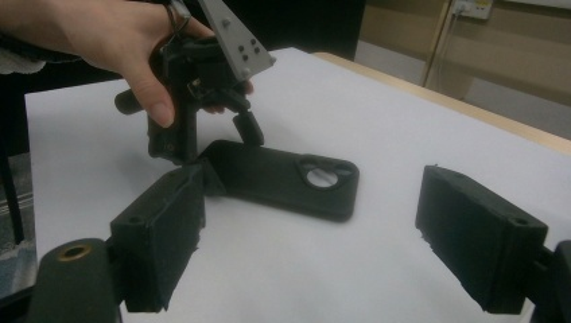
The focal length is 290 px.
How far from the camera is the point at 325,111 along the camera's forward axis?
41.8cm

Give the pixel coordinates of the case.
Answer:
(283, 179)

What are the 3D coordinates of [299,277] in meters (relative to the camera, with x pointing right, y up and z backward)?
(0.010, -0.082, -0.206)

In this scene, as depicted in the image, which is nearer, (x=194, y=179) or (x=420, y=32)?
(x=194, y=179)

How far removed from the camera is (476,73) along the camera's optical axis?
1.510 metres

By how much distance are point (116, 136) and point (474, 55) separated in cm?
170.5

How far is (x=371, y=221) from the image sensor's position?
0.250m

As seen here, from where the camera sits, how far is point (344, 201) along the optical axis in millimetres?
259

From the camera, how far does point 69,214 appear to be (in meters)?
0.248

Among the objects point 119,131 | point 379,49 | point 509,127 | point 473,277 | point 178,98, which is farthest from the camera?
point 379,49

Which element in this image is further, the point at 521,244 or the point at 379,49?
the point at 379,49

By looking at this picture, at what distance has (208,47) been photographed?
0.727 ft

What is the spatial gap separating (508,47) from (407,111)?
1.356 meters

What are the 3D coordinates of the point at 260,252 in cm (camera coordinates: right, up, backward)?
(-1.9, -6.9, -22.3)

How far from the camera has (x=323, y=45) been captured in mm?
1547

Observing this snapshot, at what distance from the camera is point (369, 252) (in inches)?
8.84

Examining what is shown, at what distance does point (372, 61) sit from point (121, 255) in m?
2.145

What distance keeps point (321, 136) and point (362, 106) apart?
11.1 centimetres
